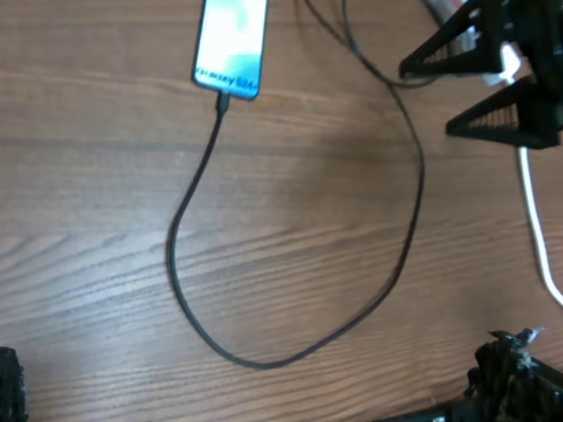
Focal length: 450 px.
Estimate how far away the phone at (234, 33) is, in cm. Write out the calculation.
Physical span ≈ 7.5 cm
Endpoints: (200, 29), (263, 38)
Apparent span = √((263 - 200)² + (38 - 29)²) = 64 px
Depth = focal length × physical span / apparent span = 450 × 7.5 / 64 = 52.7 cm
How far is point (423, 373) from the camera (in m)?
0.48
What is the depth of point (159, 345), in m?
0.39
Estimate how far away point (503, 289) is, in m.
0.56
